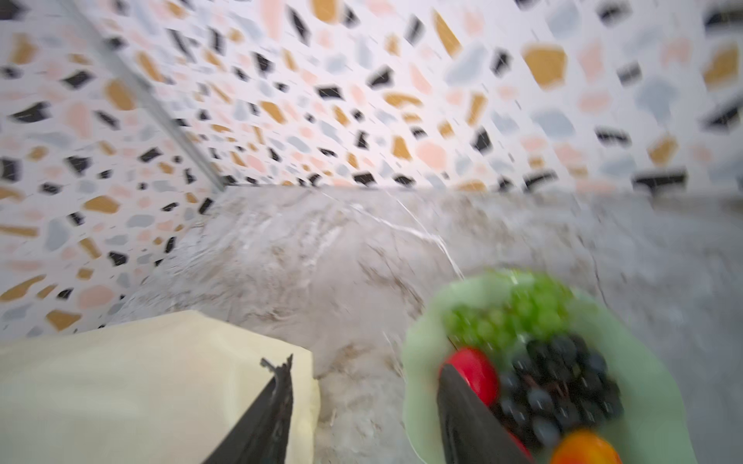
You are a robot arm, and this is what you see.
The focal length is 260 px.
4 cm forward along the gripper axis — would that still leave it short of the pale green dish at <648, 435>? yes
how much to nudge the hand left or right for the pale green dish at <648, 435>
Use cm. right 22.8 cm
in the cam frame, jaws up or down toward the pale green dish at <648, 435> down
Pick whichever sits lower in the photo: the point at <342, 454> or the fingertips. the point at <342, 454>
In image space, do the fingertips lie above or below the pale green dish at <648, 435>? above
